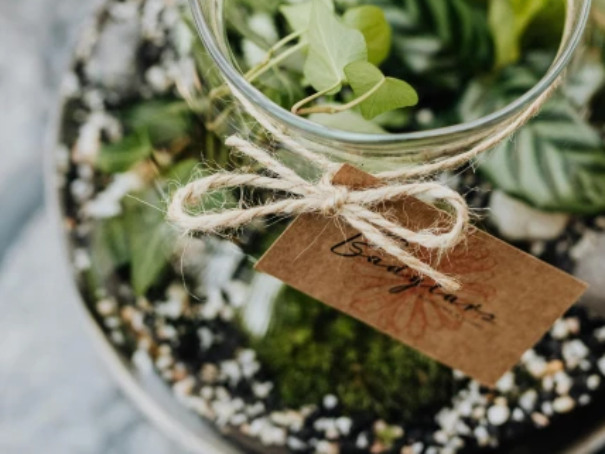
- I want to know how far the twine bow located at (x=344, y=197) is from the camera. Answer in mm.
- 410 millimetres
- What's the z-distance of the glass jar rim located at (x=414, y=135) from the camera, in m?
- 0.402 metres
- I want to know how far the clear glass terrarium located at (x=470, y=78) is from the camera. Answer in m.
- 0.508 metres
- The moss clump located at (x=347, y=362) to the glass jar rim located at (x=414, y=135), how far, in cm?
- 11.4 centimetres
